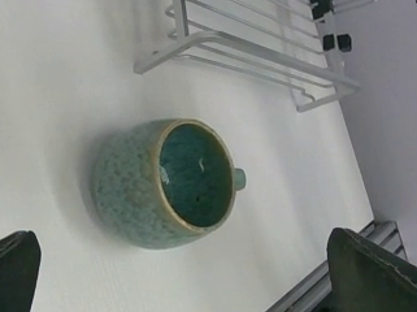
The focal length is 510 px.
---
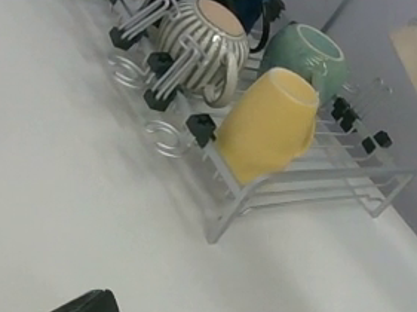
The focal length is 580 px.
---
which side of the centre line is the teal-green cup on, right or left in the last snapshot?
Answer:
Right
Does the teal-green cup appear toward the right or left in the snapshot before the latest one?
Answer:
Left
